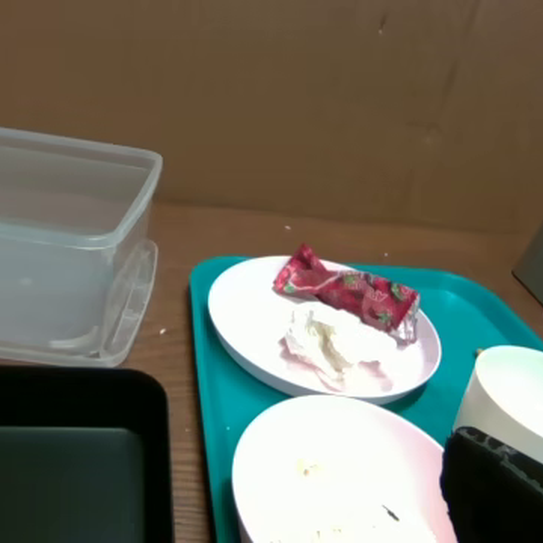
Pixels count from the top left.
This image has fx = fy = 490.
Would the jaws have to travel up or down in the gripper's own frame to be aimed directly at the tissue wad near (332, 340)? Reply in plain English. The gripper should go down.
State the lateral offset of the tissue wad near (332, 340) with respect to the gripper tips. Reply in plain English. About 86 millimeters right, I think.
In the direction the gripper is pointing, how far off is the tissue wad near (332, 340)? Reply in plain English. 221 millimeters ahead.
